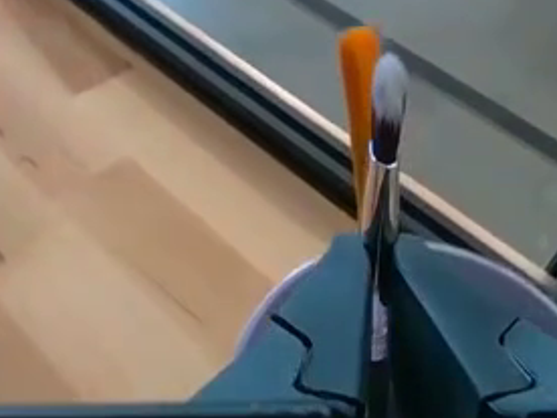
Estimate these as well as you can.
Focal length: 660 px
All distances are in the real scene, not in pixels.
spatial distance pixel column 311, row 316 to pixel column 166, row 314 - 207 millimetres
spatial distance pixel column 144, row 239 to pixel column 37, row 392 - 76 millimetres
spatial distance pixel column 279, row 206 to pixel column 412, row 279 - 229 millimetres
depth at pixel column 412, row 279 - 87 millimetres
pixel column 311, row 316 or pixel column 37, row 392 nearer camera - pixel column 311, row 316
